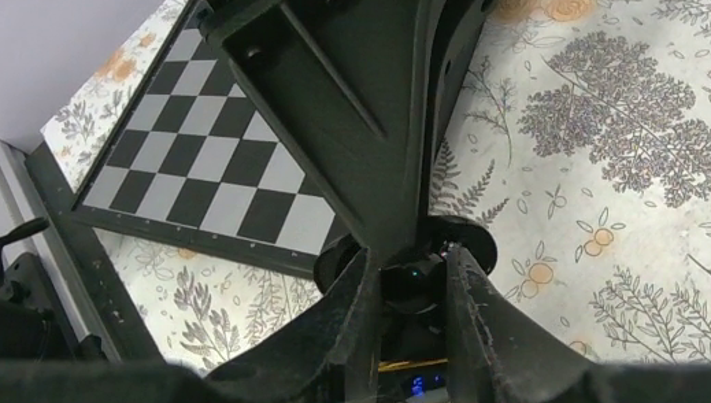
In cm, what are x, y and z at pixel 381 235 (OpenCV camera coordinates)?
(0.8, 0.9, 16.4)

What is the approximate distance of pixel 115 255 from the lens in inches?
19.06

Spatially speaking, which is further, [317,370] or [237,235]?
[237,235]

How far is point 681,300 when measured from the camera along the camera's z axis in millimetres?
258

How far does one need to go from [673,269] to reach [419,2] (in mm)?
186

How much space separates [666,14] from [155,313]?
386 millimetres

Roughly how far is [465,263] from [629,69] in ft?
0.840

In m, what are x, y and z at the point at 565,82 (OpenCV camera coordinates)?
(0.126, -0.071, 0.343)

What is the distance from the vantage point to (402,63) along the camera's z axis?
0.173 meters

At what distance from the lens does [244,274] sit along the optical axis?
1.327 ft

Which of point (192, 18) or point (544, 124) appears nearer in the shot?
point (544, 124)

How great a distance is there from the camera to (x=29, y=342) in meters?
0.442

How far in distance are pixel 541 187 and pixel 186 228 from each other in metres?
0.242

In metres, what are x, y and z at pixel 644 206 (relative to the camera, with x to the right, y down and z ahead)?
(0.146, 0.003, 0.286)

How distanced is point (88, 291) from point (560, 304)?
1.212ft

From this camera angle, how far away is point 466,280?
11.4 cm

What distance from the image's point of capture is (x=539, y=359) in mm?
77

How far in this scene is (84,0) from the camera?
64.8 centimetres

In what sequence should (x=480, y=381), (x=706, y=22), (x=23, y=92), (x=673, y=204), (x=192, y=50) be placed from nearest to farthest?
(x=480, y=381) < (x=673, y=204) < (x=706, y=22) < (x=192, y=50) < (x=23, y=92)

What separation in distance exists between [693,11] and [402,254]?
10.70 inches

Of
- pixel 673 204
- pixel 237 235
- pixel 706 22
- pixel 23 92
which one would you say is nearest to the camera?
pixel 673 204

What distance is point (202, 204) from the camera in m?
0.425

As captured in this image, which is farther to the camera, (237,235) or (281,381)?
(237,235)
